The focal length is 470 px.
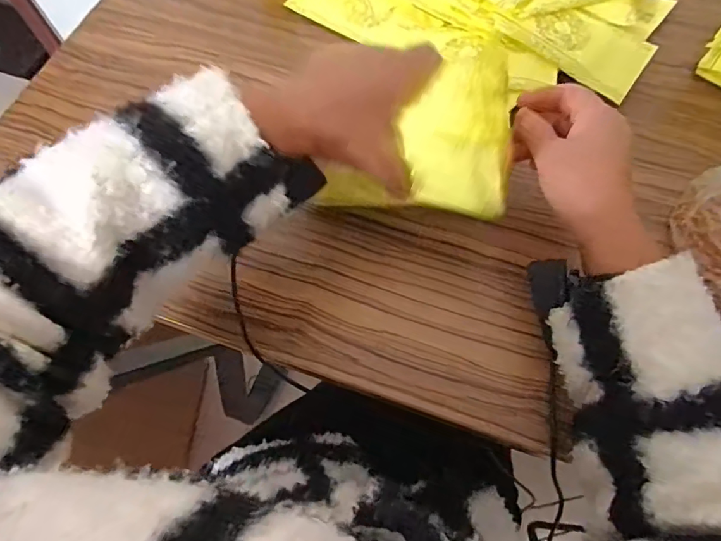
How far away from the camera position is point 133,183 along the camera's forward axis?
0.870ft

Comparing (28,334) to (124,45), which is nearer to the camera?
(28,334)

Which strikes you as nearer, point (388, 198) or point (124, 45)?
point (388, 198)

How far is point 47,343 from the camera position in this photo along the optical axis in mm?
260

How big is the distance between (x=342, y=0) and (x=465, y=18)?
142 millimetres

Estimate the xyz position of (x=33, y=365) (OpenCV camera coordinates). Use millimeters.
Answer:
(-172, 51, 253)

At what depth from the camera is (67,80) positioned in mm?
538

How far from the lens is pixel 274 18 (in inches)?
22.42

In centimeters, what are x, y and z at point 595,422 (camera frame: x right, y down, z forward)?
(16.2, 10.5, 31.1)

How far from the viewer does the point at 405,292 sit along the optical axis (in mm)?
418

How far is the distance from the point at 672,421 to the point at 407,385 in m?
0.19

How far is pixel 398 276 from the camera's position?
0.42 m

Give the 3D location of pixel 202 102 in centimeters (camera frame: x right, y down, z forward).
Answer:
(-9.1, -9.6, 28.4)

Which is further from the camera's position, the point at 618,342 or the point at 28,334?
the point at 618,342

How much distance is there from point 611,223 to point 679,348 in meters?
0.09

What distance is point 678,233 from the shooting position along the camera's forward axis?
0.41m

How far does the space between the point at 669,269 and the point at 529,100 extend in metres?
0.18

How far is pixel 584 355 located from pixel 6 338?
0.34 meters

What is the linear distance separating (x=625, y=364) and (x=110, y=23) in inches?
24.95

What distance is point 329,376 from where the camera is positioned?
391 millimetres

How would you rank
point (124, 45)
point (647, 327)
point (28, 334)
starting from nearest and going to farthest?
point (28, 334)
point (647, 327)
point (124, 45)

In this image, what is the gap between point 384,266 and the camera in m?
0.42

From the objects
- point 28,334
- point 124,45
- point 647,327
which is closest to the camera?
point 28,334
